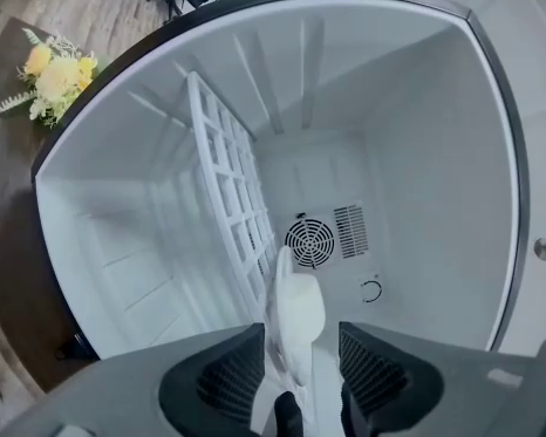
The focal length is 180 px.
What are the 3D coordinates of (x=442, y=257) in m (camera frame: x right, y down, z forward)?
(0.176, 0.037, 0.131)

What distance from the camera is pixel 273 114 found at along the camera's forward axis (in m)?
0.195

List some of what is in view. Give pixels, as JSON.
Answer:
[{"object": "white plate", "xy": [295, 313]}, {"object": "wire shelf", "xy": [225, 204]}]

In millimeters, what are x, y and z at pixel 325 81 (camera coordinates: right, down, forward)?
(43, -130, 142)

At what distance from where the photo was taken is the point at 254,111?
182 millimetres

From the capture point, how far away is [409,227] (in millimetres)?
188

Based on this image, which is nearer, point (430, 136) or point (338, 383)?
point (430, 136)

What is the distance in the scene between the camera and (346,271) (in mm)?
281

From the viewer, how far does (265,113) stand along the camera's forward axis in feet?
0.618

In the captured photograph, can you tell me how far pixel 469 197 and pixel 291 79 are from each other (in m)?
0.180

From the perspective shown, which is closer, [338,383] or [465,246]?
[465,246]

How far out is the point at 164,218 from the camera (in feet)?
1.024

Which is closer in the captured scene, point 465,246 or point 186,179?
point 465,246

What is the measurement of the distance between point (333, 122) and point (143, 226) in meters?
0.333

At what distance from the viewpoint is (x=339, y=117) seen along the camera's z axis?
0.219 metres

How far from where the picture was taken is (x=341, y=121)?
22.8cm

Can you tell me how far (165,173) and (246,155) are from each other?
0.559 ft

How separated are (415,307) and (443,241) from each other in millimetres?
128
